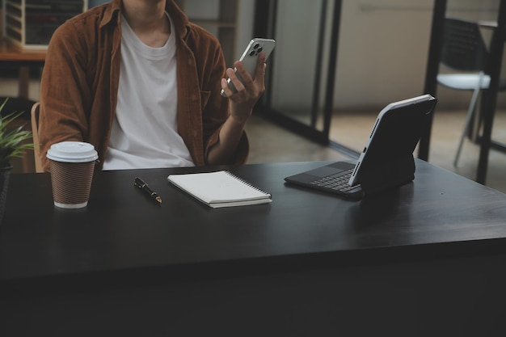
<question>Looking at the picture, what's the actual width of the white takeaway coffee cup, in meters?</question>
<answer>approx. 0.07 meters</answer>
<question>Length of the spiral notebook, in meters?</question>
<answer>approx. 0.20 meters</answer>
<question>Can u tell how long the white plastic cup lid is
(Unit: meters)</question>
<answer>approx. 0.09 meters</answer>
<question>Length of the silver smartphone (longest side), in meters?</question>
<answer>approx. 0.15 meters</answer>
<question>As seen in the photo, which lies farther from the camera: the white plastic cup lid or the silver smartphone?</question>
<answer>the silver smartphone</answer>
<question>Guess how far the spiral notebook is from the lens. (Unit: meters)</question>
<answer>approx. 2.17 meters</answer>
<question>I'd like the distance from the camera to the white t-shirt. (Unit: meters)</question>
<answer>approx. 2.59 meters</answer>
